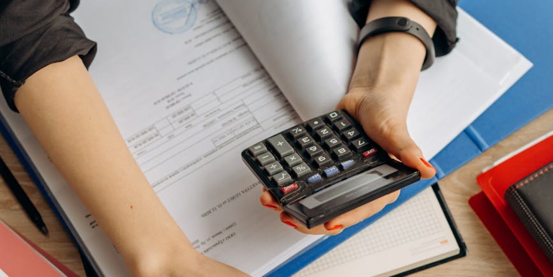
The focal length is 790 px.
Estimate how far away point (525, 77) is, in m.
0.73
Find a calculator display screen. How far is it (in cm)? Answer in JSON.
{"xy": [351, 187], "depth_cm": 57.3}
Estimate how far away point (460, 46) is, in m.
0.73
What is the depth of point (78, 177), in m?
0.62
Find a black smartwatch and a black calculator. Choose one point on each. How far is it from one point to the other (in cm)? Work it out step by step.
Black smartwatch: at (401, 28), depth ≈ 68.2 cm
Black calculator: at (324, 168), depth ≈ 60.1 cm
Offset across the image ≈ 13.8 cm
Depth offset = 68.2 − 60.1 = 8.1 cm
Distance = √(offset across the image² + depth offset²) = √(13.8² + 8.1²) = 16.0 cm
